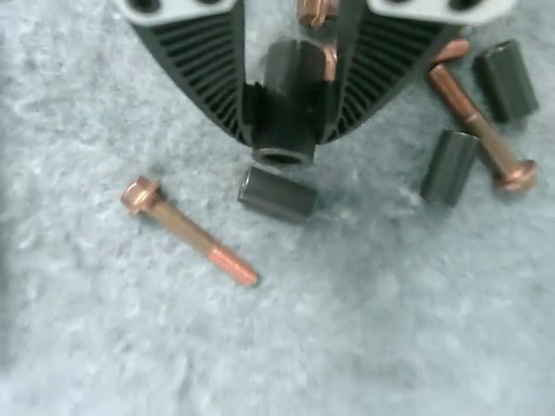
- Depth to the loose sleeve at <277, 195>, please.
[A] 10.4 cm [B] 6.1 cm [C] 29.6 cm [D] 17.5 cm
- D
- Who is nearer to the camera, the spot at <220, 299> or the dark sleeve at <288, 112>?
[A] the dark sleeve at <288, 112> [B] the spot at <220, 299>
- A
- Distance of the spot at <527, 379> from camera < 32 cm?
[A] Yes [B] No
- A
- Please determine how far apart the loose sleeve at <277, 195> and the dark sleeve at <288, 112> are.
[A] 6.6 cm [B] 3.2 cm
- A
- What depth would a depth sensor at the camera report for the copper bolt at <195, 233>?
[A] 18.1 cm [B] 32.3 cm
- A
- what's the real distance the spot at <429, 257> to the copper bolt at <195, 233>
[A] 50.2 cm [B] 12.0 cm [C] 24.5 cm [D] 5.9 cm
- B
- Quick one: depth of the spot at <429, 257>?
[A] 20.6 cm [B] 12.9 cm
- A
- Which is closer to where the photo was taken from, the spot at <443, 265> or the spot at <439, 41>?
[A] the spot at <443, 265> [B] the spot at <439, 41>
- B
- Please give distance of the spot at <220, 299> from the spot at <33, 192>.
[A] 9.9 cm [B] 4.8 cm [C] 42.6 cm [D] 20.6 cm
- A
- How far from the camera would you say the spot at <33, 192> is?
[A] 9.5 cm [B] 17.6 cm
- B
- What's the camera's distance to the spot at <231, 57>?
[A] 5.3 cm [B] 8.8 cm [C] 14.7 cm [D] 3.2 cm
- B
